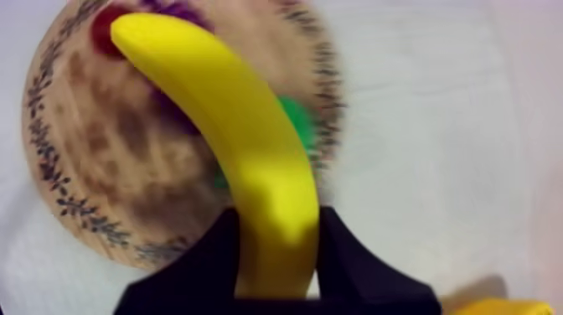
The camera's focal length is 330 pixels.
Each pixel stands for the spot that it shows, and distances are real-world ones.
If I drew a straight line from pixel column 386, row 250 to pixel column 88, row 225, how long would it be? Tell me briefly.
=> Close to 28.3cm.
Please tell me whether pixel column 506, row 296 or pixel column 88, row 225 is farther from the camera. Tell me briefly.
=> Pixel column 506, row 296, I'd say.
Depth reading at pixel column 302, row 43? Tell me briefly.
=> Roughly 29.3cm from the viewpoint.
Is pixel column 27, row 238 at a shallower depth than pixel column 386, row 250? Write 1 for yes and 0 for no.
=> 1
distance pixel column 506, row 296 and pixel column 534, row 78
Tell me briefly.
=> Straight line: 33.2cm.
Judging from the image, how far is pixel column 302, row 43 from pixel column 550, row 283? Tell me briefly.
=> 55.6cm or so.
